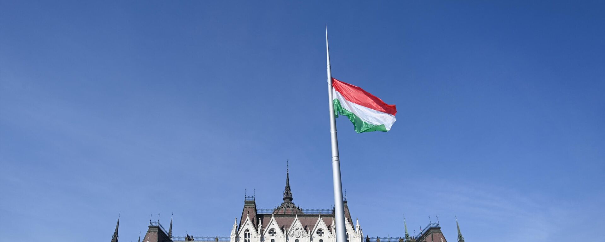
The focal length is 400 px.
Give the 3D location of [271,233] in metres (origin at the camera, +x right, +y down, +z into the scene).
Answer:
(-5.47, 19.59, 70.62)

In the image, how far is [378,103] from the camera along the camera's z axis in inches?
799

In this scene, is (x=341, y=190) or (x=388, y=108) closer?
(x=341, y=190)

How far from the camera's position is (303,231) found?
71125 millimetres

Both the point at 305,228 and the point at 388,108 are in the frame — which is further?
the point at 305,228

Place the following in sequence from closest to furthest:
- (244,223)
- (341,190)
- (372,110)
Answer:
1. (341,190)
2. (372,110)
3. (244,223)

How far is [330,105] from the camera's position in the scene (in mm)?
19125

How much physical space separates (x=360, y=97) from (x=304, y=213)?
193 feet

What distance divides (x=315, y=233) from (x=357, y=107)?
55065 mm

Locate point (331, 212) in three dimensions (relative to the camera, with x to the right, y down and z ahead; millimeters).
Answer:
(5584, 17290, 76750)

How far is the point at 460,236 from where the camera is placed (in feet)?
238

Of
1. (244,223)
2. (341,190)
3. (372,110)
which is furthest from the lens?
(244,223)

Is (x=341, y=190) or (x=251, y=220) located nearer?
(x=341, y=190)

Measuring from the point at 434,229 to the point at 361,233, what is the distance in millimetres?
13132

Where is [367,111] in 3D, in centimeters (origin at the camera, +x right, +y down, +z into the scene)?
(325, -46, 2022)

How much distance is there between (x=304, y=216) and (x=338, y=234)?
60.4 metres

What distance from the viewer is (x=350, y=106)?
20266mm

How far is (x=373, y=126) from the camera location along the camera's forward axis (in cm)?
1995

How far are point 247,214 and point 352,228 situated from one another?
62.0ft

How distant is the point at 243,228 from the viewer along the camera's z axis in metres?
69.6

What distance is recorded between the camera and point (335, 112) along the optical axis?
66.3ft

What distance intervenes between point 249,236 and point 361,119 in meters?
54.4

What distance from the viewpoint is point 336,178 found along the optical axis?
55.4 ft
